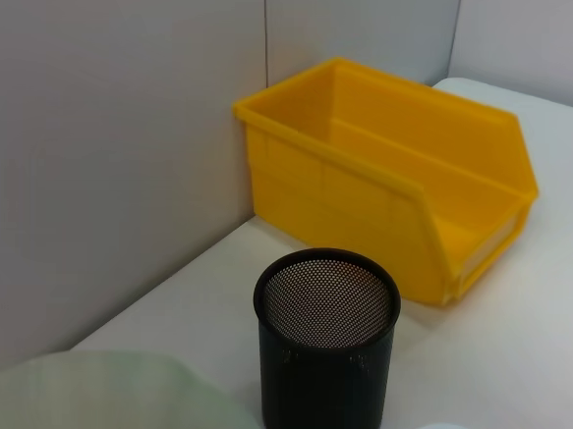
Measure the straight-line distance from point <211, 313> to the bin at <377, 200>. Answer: 15.5 cm
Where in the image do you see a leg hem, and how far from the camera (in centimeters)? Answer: This image doesn't seem to have a leg hem in it.
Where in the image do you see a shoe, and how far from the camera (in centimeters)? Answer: I'd need a view that shows the shoe, and this one doesn't.
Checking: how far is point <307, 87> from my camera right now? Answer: 54.8 cm
